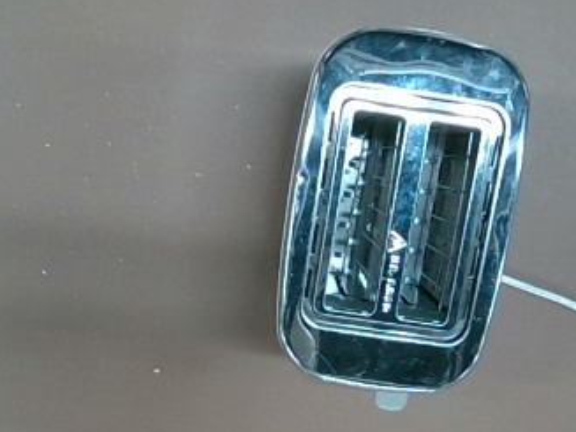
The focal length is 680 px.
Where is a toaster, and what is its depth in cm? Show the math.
Position in the image: (400, 228)
Edge pixels: (372, 387), (429, 31)
Apparent size = √((429 − 372)² + (387 − 31)²) = 361 px
True size ≈ 24.2 cm
Distance from the camera = focal length × true size / apparent size = 680 × 24.2 / 361 = 45.6 cm
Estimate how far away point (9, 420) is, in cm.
67.0
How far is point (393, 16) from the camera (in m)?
0.605
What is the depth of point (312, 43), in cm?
60.9
